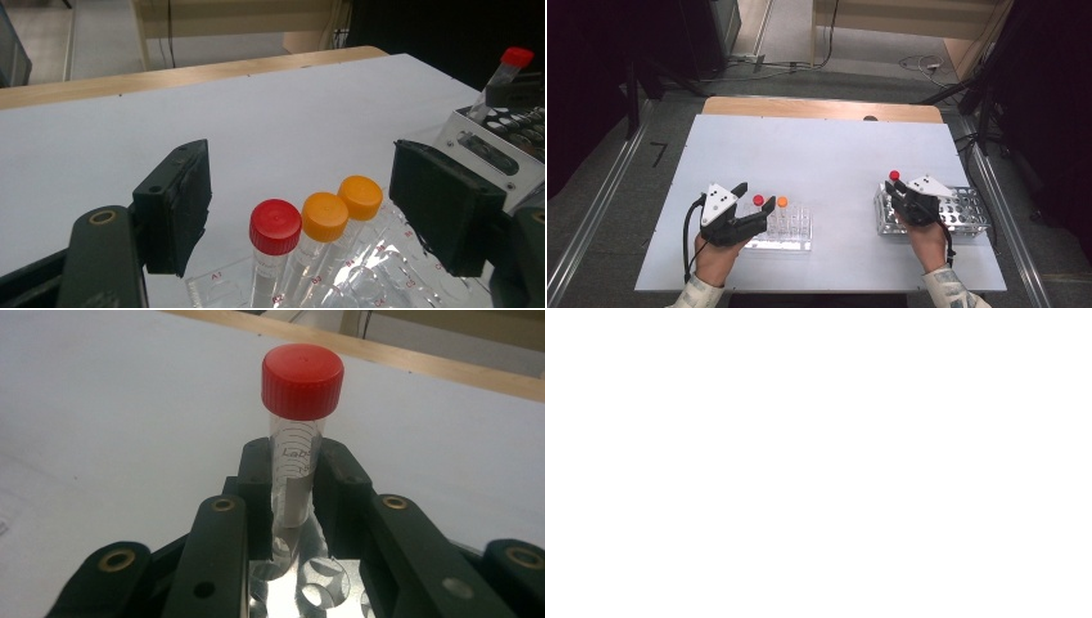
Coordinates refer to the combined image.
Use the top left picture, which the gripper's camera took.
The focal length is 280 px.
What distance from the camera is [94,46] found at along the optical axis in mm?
2122

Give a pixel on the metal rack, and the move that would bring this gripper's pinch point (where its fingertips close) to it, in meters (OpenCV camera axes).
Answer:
(489, 150), offset (0.220, -0.005, 0.182)

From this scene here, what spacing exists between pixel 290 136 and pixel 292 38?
2172 mm

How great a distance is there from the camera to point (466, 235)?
0.073 m

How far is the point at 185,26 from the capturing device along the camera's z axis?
1.482 meters

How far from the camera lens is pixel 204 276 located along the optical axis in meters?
0.216

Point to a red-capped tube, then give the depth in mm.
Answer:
[277,225], 110 mm

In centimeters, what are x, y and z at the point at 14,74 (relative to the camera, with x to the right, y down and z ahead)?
(-125.7, -39.2, 135.3)

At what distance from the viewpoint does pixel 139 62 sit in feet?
6.544

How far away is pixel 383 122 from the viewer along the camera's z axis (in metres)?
0.413

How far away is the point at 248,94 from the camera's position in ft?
1.418

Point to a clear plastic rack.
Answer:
[387,284]

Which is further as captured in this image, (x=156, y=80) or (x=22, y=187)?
(x=156, y=80)

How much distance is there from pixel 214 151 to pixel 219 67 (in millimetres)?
263

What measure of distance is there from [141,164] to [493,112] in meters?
0.398

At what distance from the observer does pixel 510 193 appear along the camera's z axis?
0.910 ft

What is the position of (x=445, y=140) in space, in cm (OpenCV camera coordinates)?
(20.3, -1.6, 32.5)

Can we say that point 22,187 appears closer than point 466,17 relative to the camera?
Yes

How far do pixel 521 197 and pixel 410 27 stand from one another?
1.210 metres

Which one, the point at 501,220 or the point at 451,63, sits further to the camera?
the point at 451,63
